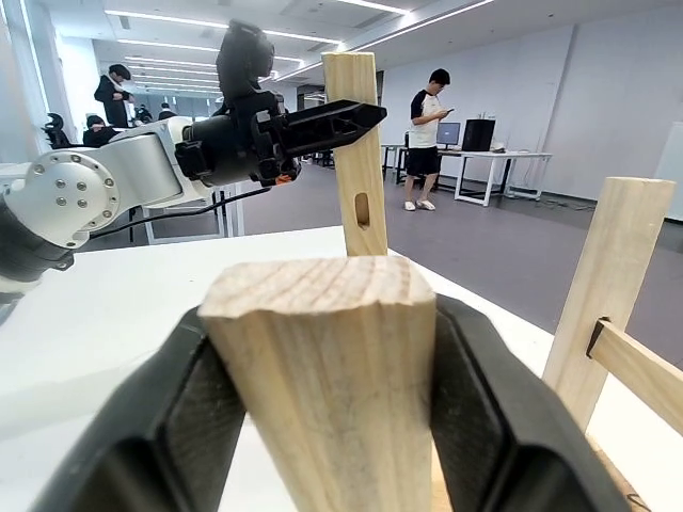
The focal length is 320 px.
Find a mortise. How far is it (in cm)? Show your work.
Location: (361, 197)
Edge pixels: (360, 193), (364, 229)
Apparent size = sqrt((364 - 360)^2 + (229 - 193)^2) = 36 px
Real size ≈ 2.5 cm
Distance from the camera = focal length * real size / apparent size = 320 * 2.5 / 36 = 22.2 cm
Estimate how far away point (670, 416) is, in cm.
15.9
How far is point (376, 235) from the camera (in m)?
0.227
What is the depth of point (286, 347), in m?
0.066
